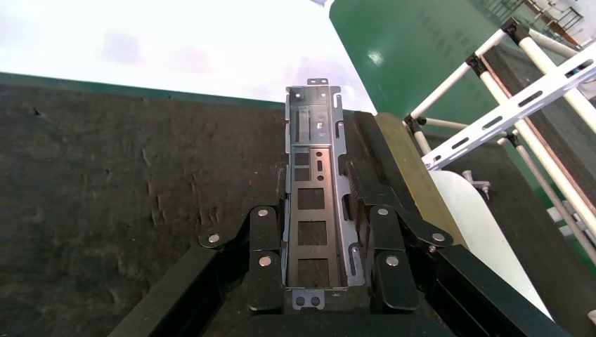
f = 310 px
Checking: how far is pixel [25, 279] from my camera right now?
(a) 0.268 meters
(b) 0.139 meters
b
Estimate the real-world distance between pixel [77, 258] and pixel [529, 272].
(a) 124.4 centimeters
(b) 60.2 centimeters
a
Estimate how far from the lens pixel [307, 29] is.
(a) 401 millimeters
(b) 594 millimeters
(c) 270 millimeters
b
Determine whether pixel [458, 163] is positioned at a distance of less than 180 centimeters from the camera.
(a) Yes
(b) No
a
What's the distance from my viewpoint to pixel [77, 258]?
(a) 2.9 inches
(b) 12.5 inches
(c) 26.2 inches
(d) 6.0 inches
d
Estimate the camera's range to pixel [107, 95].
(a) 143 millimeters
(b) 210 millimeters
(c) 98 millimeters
b
